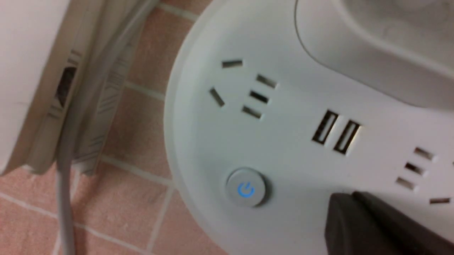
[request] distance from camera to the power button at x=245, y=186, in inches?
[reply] 4.9in
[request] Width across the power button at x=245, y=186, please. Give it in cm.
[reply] 1.5cm
